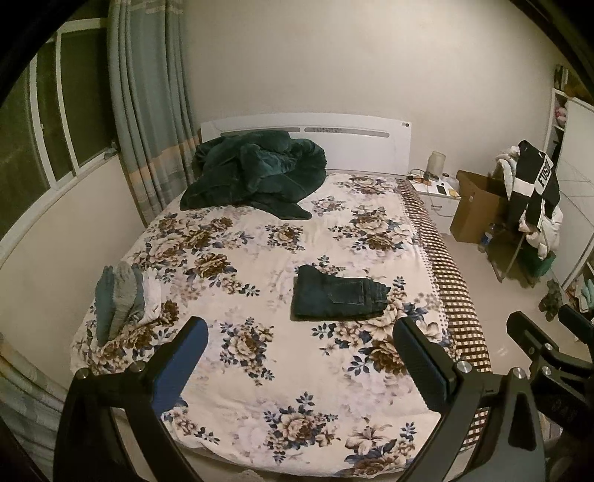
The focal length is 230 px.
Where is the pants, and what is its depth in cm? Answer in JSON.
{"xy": [336, 299], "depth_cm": 75.7}
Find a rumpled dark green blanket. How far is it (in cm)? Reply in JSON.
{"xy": [256, 174], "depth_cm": 120.6}
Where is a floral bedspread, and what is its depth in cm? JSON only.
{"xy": [260, 389], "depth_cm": 57.0}
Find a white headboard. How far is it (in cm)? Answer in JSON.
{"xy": [353, 130], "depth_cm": 157.3}
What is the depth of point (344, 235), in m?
1.084
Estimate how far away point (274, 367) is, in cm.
61.9
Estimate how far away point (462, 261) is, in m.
1.582
